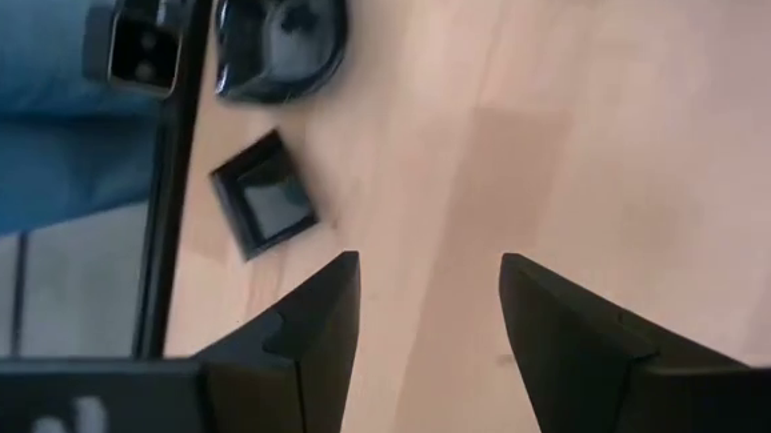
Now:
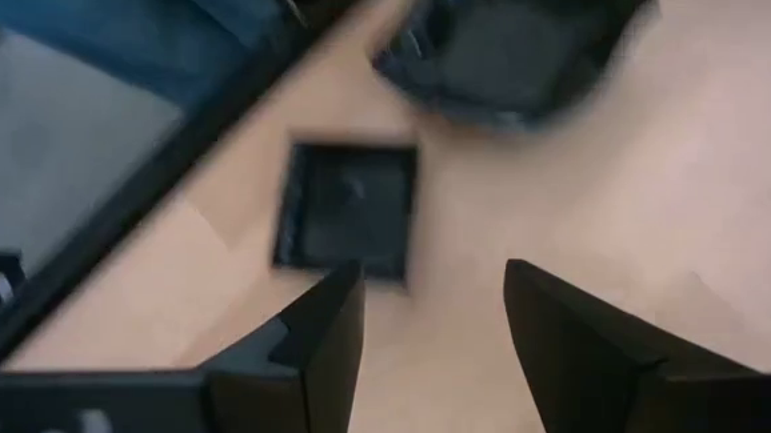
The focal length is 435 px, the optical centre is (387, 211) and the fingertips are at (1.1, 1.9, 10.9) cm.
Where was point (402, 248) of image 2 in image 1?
[308, 200]
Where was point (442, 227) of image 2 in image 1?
[326, 172]
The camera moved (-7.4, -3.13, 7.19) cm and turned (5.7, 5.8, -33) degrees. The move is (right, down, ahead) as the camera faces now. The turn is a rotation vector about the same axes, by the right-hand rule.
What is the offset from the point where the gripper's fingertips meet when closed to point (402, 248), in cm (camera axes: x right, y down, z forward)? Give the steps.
Same point in image 1: (308, 200)
Lens distortion: small
Without the rotation = (308, 200) rotated by (-5.7, -5.8, 33) degrees = (271, 187)
Shift in x = 271 - 402 = -131 px
Pixels from centre = 271 - 387 = -116 px
Depth = (focal length * move right - pixels from centre * move ahead) / shift = (435 * (-7.4) - (-116) * 7.19) / (-131) = (-3219 - (-834.04)) / (-131) = -2384.96 / (-131) = 18.2 cm
Right of the camera = (x - centre x) * depth / focal length = (402 - 387) * 18.2 / 435 = 0.6 cm
Down from the camera = (y - centre y) * depth / focal length = (248 - 211) * 18.2 / 435 = 1.5 cm
From the fingertips = (right, down, depth) - fingertips = (0.6, 1.5, 18.2) - (1.1, 1.9, 10.9) = (-0.5, -0.4, 7.3) cm
Between the fingers? no
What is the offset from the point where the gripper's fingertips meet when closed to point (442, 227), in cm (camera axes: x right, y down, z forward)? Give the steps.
Same point in image 1: (326, 172)
Lens distortion: small
Without the rotation = (326, 172) rotated by (-5.7, -5.8, 33) degrees = (303, 173)
Shift in x = 303 - 442 = -139 px
Pixels from centre = 303 - 387 = -84 px
Depth = (focal length * move right - pixels from centre * move ahead) / shift = (435 * (-7.4) - (-84) * 7.19) / (-139) = (-3219 - (-603.96)) / (-139) = -2615.04 / (-139) = 18.8 cm
Right of the camera = (x - centre x) * depth / focal length = (442 - 387) * 18.8 / 435 = 2.4 cm
Down from the camera = (y - centre y) * depth / focal length = (227 - 211) * 18.8 / 435 = 0.7 cm
From the fingertips = (right, down, depth) - fingertips = (2.4, 0.7, 18.8) - (1.1, 1.9, 10.9) = (1.3, -1.2, 7.9) cm
Between the fingers? no
